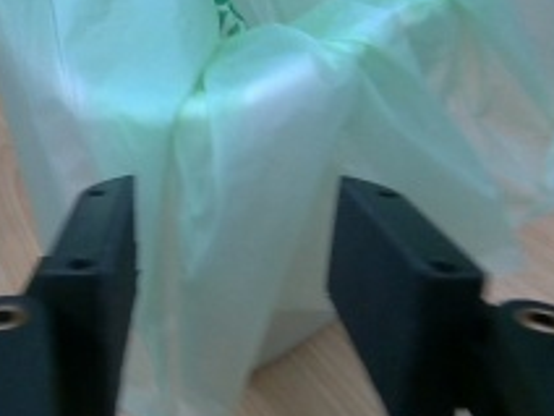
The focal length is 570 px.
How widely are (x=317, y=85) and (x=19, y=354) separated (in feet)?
0.295

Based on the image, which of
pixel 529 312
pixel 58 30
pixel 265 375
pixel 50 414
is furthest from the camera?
pixel 265 375

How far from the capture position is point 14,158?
1.098 feet

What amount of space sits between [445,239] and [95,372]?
2.12 inches

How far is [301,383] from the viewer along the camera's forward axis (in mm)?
243

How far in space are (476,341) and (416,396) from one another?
0.012 m

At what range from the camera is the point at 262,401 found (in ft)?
0.778

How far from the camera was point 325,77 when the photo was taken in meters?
0.130

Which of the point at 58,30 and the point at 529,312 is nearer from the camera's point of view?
the point at 529,312

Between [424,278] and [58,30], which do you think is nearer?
[424,278]

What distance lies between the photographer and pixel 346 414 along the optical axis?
0.235 meters

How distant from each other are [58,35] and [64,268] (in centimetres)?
8.8

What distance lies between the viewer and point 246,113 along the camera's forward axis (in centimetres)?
12.5

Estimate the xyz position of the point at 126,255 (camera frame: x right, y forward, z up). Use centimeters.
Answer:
(-2.4, 8.8, -0.8)

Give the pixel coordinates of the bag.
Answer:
(220, 265)

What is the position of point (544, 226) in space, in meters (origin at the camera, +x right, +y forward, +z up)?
(0.124, 0.293, -0.009)

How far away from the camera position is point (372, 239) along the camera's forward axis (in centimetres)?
9.3

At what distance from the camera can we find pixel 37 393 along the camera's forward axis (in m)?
0.055
